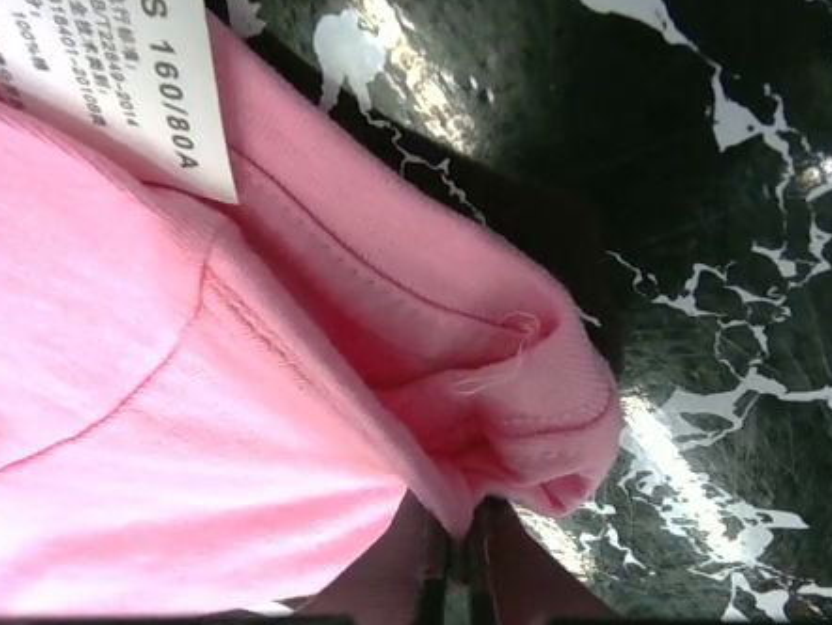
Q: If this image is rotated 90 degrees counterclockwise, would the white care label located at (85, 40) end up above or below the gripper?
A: below
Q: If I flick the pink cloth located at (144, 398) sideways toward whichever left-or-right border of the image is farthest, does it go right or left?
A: right
